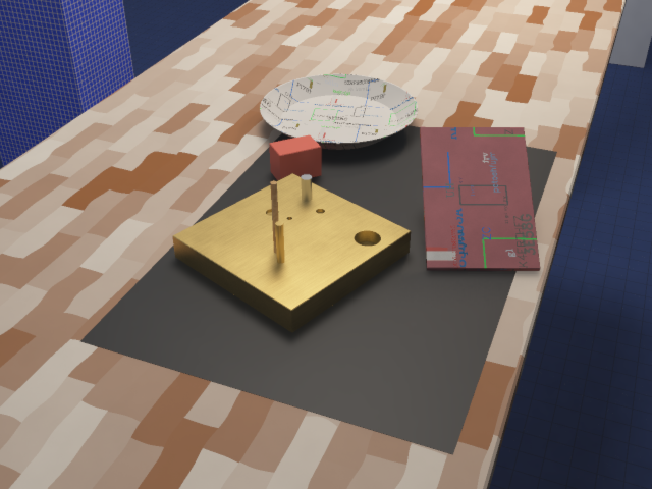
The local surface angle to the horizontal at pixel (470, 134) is 29 deg.
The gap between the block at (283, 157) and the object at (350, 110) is 0.7 cm.
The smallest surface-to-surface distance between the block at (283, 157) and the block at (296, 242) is 1.9 cm.
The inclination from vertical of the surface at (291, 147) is 89 deg.
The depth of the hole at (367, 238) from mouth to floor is 1.2 cm.
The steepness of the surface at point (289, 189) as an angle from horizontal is 0 deg.
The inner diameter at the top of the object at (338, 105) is 17.5 cm.
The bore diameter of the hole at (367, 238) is 2.3 cm.
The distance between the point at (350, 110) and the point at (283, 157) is 17.4 cm.
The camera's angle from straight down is 55 deg.
